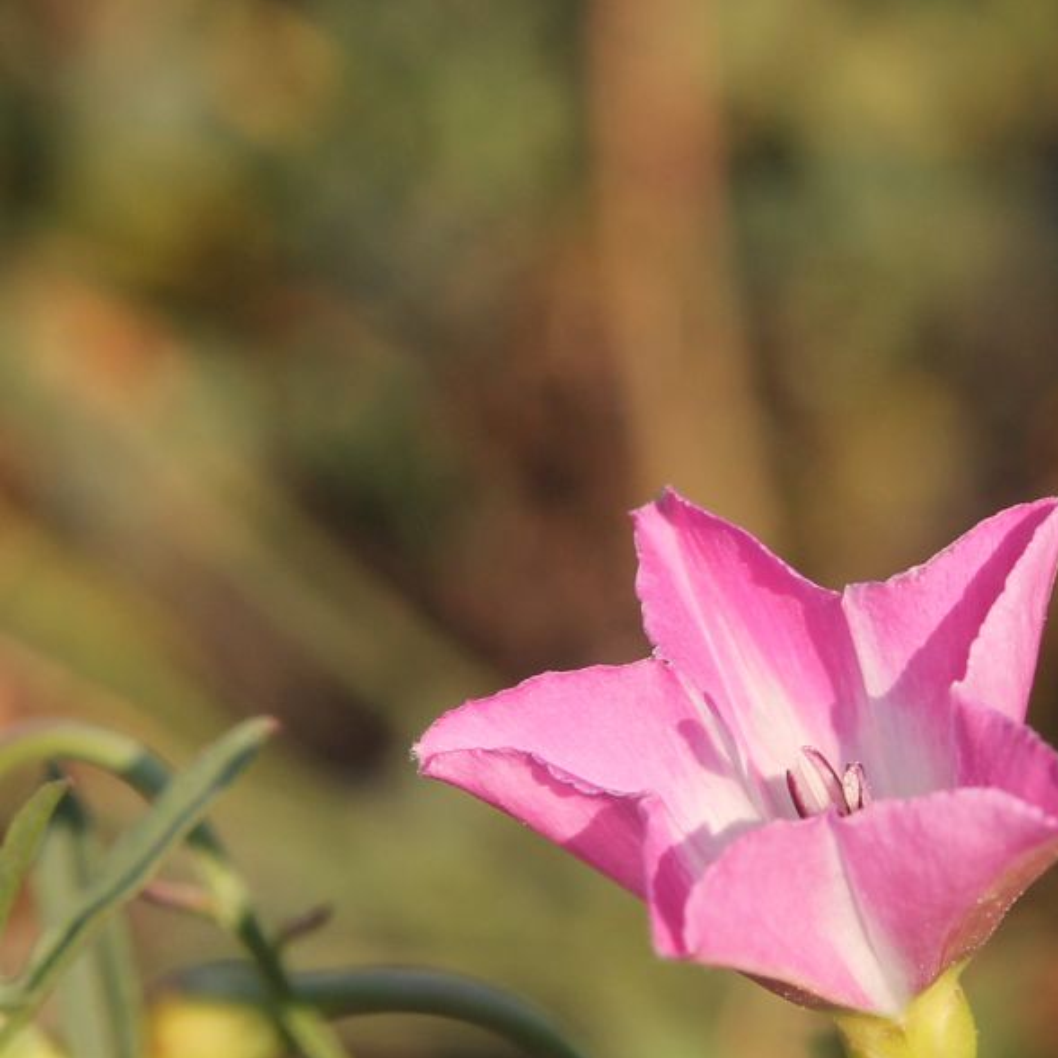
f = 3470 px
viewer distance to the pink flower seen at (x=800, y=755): 13.3 centimetres
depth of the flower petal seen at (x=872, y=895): 12.1 centimetres
